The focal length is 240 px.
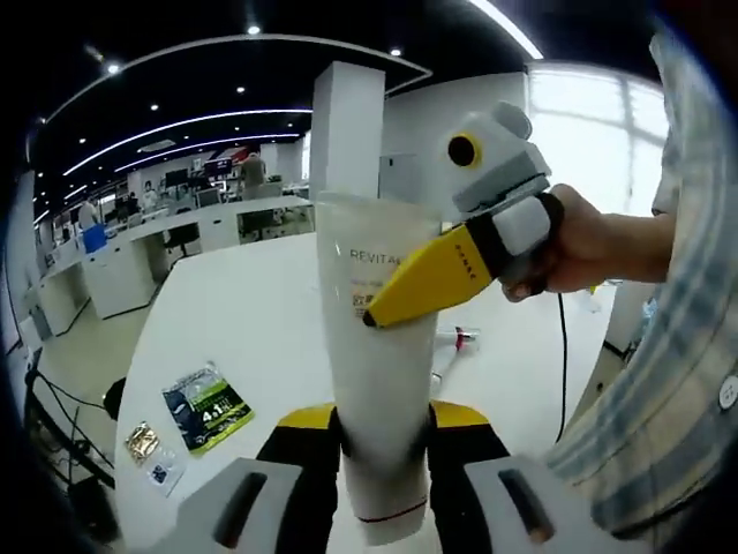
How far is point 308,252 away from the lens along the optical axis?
2.832 feet

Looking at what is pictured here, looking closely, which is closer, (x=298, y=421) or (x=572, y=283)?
(x=298, y=421)

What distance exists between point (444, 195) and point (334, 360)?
10.330 feet

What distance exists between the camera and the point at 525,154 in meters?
0.113

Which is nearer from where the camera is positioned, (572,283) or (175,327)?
(572,283)

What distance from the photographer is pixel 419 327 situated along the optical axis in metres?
0.088

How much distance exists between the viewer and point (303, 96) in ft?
10.471

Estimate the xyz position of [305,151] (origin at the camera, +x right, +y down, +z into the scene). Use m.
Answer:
(-1.913, -3.572, 5.258)

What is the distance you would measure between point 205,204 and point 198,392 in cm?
394.7

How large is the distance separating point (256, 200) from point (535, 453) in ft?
11.180

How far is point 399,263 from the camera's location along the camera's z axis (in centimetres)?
8.3

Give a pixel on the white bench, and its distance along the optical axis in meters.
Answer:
(232,336), 0.412 meters

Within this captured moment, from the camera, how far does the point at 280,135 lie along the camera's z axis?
4874 millimetres

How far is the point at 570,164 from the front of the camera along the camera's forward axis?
60.25 inches

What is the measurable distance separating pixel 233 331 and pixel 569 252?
1.745 feet

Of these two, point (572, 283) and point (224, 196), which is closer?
point (572, 283)

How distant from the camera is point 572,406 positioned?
0.281 meters

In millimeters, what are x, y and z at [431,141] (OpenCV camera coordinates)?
(689, -2010, 2755)

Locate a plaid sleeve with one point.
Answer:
[657, 381]
